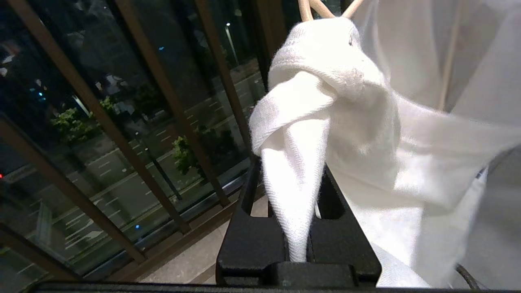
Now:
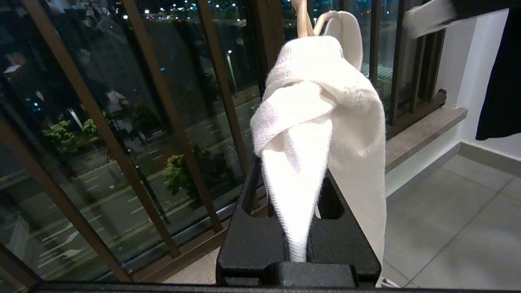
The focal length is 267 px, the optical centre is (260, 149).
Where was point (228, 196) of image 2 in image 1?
[234, 171]
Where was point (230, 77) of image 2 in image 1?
[230, 51]
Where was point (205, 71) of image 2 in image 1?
[203, 46]
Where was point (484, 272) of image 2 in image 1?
[497, 231]
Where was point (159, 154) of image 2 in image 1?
[166, 135]
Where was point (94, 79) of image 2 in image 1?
[91, 64]
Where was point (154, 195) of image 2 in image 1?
[164, 176]
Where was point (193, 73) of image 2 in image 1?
[191, 50]
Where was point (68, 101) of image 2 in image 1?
[69, 88]
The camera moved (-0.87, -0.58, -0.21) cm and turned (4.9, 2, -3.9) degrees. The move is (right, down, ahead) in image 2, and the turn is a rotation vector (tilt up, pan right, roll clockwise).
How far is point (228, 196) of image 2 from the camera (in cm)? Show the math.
In image 1: (234, 171)
Lens distortion: small
Without the rotation = (234, 171) rotated by (-4.9, -2, 3.9) degrees = (222, 192)
Disparity in x = 222 - 228 = -6 px, too small to triangulate
Depth by eye ≈ 77.5 cm
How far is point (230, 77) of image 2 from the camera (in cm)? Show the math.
In image 1: (230, 51)
Lens distortion: small
Without the rotation = (230, 51) rotated by (-4.9, -2, 3.9) degrees = (227, 74)
Disparity in x = 227 - 230 = -3 px, too small to triangulate
Depth by eye ≈ 63.6 cm
